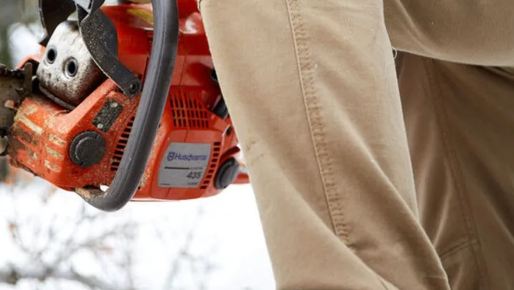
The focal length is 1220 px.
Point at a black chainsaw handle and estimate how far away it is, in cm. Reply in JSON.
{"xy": [147, 95], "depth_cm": 107.0}
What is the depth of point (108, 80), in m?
1.168
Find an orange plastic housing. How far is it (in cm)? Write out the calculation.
Position in the image: (114, 118)
Opposite edges: (7, 151), (220, 97)
Span in pixels = √((220 − 7)² + (151 − 97)²) = 220 px
Actual span ≈ 21.7 cm
Depth = focal length × actual span / span in pixels = 1220 × 21.7 / 220 = 120.3 cm
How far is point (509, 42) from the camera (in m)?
1.022
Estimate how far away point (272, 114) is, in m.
0.858
